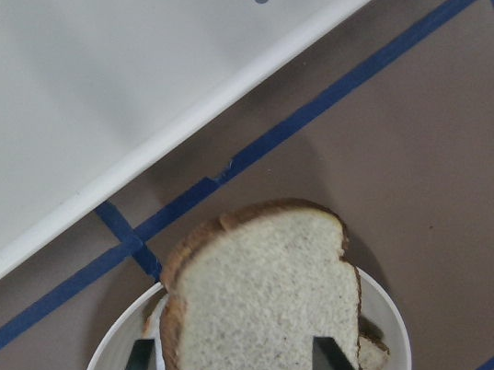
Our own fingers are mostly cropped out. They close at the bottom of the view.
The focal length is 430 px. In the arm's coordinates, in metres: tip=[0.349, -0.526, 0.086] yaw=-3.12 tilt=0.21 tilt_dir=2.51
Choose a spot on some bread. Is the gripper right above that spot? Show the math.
Bread: pixel (259, 281)
Where the gripper would land: (213, 313)
Error right in the image ≈ 0.023 m
Error up in the image ≈ 0.013 m
Image right, in the arm's axes = (cos(yaw), sin(yaw)) = (cos(-3.12), sin(-3.12)) = (-1.000, -0.022)
Image up, in the arm's axes = (-sin(yaw), cos(yaw)) = (0.022, -1.000)
Move = error right × image right + error up × image up = 0.023 × (-1.000, -0.022) + 0.013 × (0.022, -1.000) = (-0.023, -0.014) m
Goal = tip + move = (0.349, -0.526) + (-0.023, -0.014) = (0.326, -0.540) m
Distance to move = √((-0.023)² + (-0.014)²) = 0.027 m
Lined up (within 0.02 m)? 0.027 ≥ 0.02, so no
